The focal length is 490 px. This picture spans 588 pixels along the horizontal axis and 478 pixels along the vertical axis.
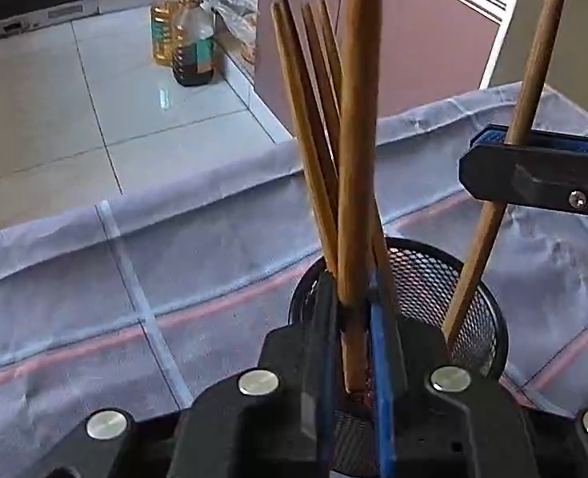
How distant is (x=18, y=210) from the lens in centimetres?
128.3

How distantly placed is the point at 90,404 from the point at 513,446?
24.3 centimetres

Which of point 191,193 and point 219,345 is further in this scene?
point 191,193

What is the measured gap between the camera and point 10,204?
1292 mm

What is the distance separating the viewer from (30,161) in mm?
1413

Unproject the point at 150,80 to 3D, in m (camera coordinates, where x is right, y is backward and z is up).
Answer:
(-0.557, -1.756, 0.583)

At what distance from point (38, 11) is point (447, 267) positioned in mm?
2364

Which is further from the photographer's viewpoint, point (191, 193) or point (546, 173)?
point (191, 193)

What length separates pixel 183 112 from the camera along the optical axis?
5.392 ft

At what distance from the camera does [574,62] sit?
29.22 inches

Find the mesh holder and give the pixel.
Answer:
(430, 283)

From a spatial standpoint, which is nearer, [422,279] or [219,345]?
[422,279]

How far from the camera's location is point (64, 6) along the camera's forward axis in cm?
196.6

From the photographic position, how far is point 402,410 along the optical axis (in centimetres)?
8.0

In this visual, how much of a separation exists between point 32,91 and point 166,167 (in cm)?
73.6

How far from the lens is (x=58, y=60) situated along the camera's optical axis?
1799 millimetres

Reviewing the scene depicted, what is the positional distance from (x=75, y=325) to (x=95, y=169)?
1267mm

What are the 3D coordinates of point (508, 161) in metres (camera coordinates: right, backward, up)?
(0.064, -0.136, 0.022)
